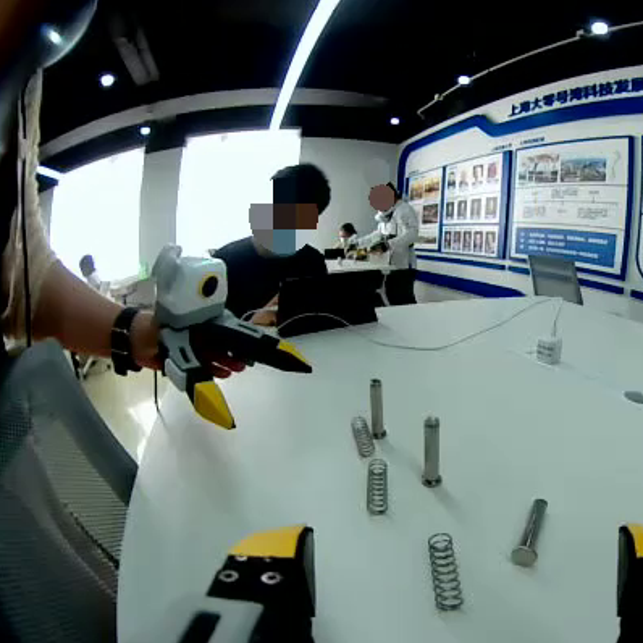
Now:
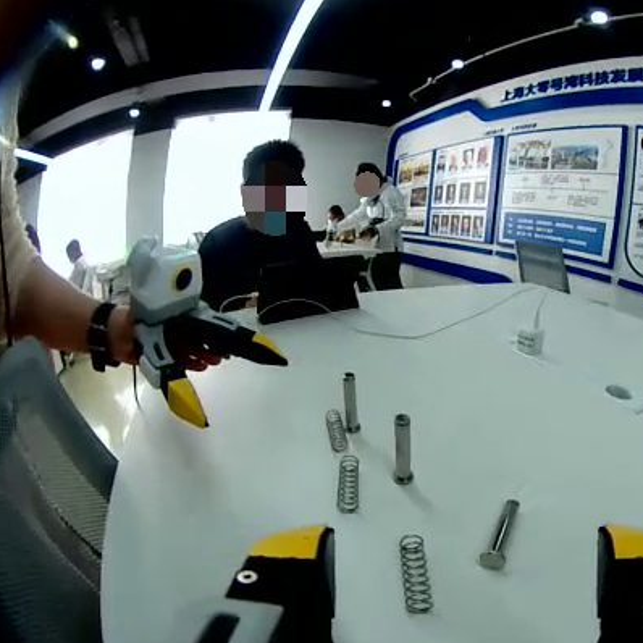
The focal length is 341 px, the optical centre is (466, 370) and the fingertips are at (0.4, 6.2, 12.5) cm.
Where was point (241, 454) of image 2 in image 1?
[265, 459]
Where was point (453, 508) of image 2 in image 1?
[481, 508]
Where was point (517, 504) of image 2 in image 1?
[545, 503]
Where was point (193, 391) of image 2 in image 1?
[219, 393]
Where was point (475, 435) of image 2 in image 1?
[500, 439]
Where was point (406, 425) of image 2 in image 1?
[435, 428]
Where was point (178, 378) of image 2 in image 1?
[204, 380]
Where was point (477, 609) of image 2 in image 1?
[505, 606]
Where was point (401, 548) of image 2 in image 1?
[430, 547]
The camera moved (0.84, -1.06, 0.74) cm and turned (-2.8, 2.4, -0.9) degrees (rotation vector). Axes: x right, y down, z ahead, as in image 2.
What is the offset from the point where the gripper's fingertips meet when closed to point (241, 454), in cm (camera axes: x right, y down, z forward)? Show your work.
Match in image 1: (265, 459)
Lens distortion: too large to triangulate
Depth ≈ 25.1 cm
Right of the camera ≈ -20.3 cm
Down from the camera ≈ 7.6 cm
From the fingertips = (right, down, depth) - fingertips = (-20.3, 7.6, 25.1) - (0.4, 6.2, 12.5) = (-20.7, 1.4, 12.6) cm
Between the fingers? no
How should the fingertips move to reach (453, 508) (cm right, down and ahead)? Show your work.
Match in image 1: (481, 508)
Lens distortion: small
Corrected for the turn = (481, 508) rotated by (2.8, -2.4, 0.9) degrees = (465, 489)
Shift in y = 489 - 508 = -19 px
Pixels from centre = 489 - 370 = 119 px
Depth = (focal length * move down - pixels from centre * move ahead) / shift = (341 * (-1.06) - 119 * 0.74) / (-19) = (-361.46 - 88.06) / (-19) = -449.52 / (-19) = 23.7 cm
Right of the camera ≈ -1.0 cm
Down from the camera ≈ 10.1 cm
From the fingertips = (right, down, depth) - fingertips = (-1.0, 10.1, 23.7) - (0.4, 6.2, 12.5) = (-1.4, 3.9, 11.2) cm
Between the fingers? no
